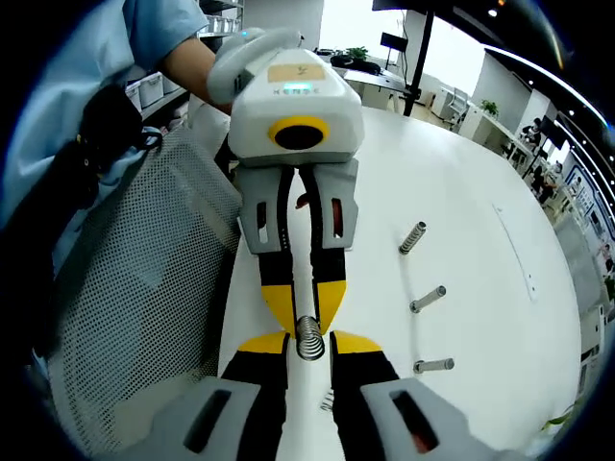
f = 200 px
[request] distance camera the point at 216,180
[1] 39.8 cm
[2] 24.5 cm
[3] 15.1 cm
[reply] [2] 24.5 cm
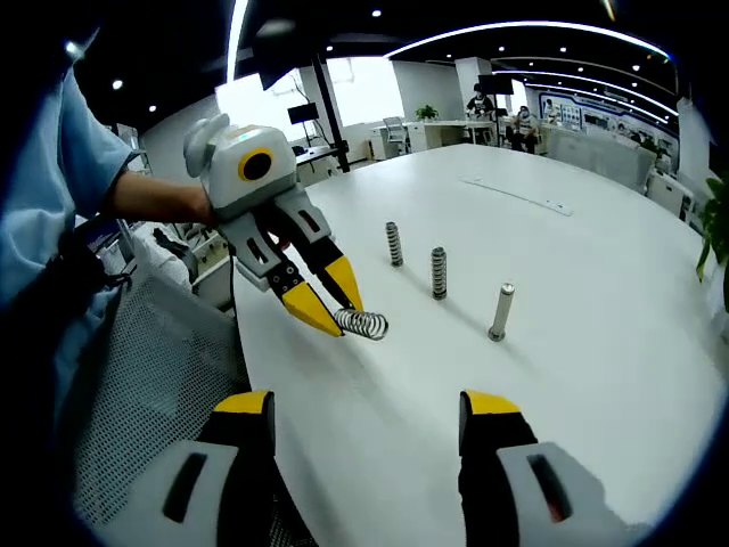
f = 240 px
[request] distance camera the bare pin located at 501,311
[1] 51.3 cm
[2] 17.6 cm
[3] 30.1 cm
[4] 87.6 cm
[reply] [2] 17.6 cm
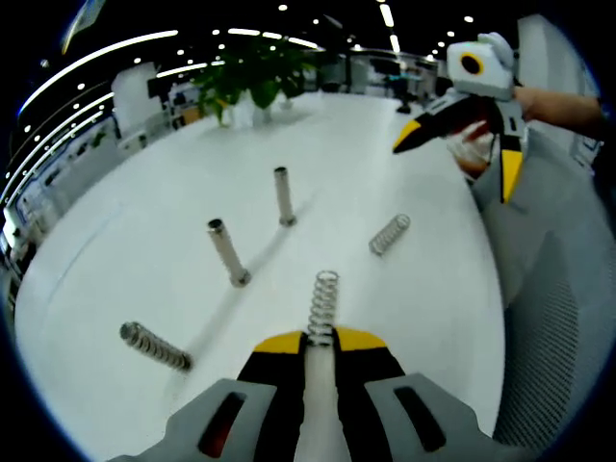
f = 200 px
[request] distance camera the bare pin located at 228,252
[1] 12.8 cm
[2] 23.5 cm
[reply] [1] 12.8 cm
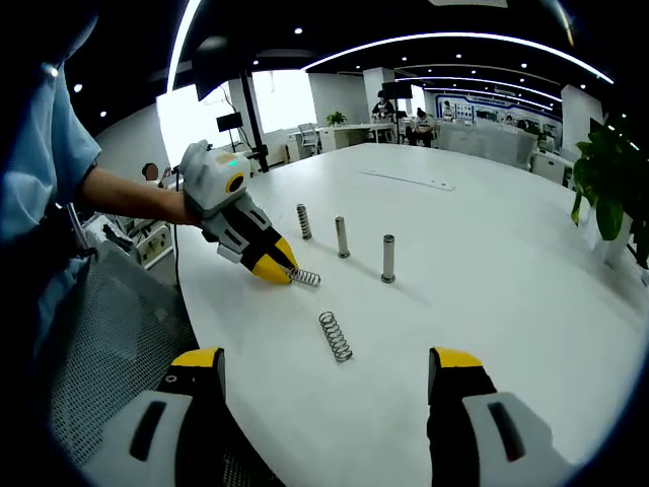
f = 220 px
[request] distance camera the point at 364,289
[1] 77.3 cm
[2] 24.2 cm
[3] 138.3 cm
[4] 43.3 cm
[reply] [2] 24.2 cm
